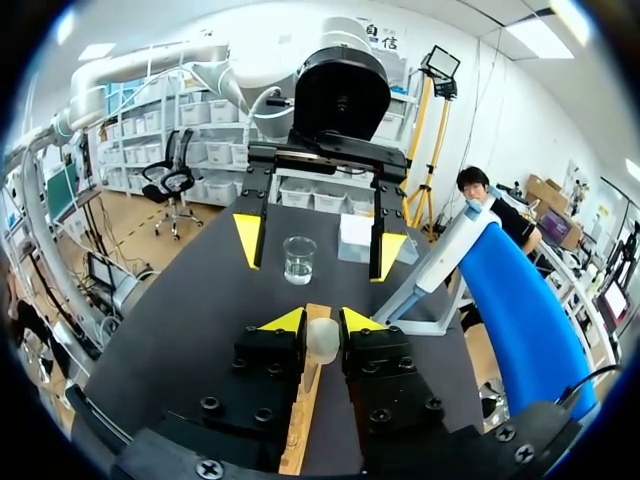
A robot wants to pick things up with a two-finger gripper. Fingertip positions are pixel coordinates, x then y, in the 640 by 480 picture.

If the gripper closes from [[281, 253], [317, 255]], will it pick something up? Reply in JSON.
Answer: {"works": true}

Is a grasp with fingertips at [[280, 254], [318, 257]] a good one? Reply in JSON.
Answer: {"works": true}

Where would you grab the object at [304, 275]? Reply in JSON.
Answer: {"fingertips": [[278, 257], [319, 260]]}

